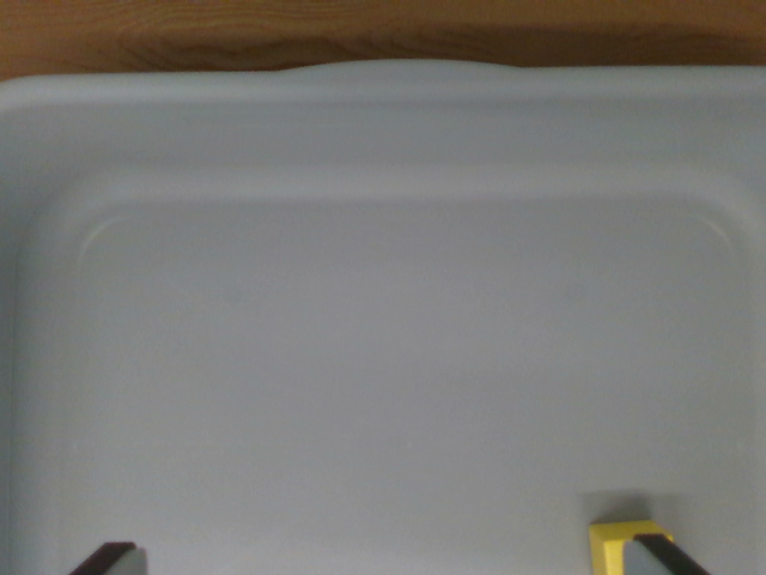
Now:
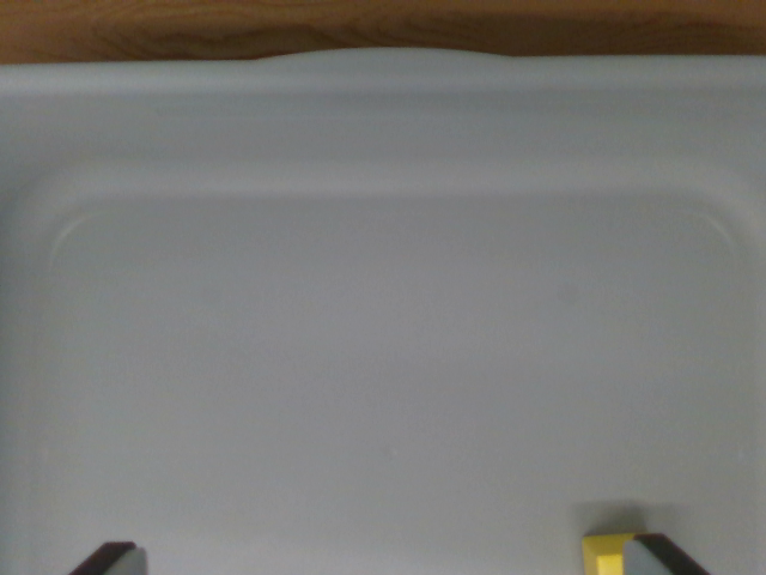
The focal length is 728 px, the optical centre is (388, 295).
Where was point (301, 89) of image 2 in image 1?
[324, 98]
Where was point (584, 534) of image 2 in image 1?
[591, 522]
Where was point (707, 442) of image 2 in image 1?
[708, 434]
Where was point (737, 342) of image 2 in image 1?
[736, 337]
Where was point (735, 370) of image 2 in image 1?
[734, 365]
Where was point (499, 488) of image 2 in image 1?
[509, 478]
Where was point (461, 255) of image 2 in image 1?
[472, 256]
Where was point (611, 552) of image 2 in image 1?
[616, 538]
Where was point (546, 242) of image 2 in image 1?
[553, 243]
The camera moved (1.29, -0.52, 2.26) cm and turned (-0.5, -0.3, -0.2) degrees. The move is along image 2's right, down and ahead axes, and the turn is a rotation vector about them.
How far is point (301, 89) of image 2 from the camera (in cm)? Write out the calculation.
Match in image 1: (324, 98)
Lens distortion: small
With the camera's turn undone = (324, 98) rotated by (0.5, 0.3, 0.2) degrees = (328, 91)
Disparity in x = 328 - 301 = 27 px
Pixels from centre = 328 - 388 = -60 px
Depth = (focal length × move right - pixels from centre × move ahead) / disparity = (728 × 1.29 - (-60) × 2.26) / 27 = (939.12 - (-135.6)) / 27 = 1074.72 / 27 = 39.8 cm
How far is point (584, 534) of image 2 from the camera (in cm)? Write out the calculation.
Match in image 1: (591, 522)
Lens distortion: small
With the camera's turn undone = (591, 522) rotated by (0.5, 0.3, 0.2) degrees = (594, 516)
Disparity in y = 516 - 534 = -18 px
Pixels from centre = 516 - 295 = 221 px
Depth = (focal length × move down - pixels from centre × move ahead) / disparity = (728 × (-0.52) - 221 × 2.26) / (-18) = (-378.56 - 499.46) / (-18) = -878.02 / (-18) = 48.8 cm
